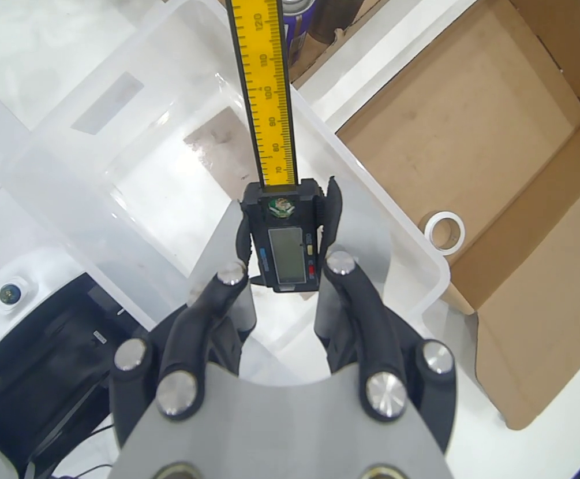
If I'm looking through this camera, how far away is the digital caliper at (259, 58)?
About 8.1cm.
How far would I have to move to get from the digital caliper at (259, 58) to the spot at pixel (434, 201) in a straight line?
About 28.8cm.
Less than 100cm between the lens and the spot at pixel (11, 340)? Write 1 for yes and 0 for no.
1
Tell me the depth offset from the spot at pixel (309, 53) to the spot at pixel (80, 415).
About 44.3cm.
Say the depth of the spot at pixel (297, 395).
About 6.3cm.
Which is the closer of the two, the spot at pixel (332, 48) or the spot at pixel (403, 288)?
The spot at pixel (332, 48).
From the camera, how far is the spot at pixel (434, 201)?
About 31.0cm.
